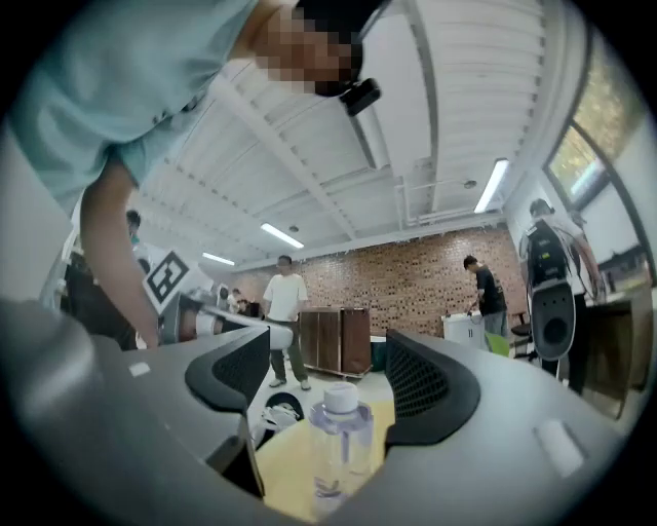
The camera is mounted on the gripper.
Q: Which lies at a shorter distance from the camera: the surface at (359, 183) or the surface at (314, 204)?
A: surface at (359, 183)
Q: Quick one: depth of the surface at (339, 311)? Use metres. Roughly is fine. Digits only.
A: 2.2
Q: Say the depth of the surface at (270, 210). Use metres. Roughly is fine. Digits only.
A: 3.1
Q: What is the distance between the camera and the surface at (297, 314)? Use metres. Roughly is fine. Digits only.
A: 2.1
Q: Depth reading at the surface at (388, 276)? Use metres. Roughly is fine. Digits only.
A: 3.2
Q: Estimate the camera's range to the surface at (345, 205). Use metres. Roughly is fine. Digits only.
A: 3.0
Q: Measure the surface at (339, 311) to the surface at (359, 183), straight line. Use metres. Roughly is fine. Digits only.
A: 2.1
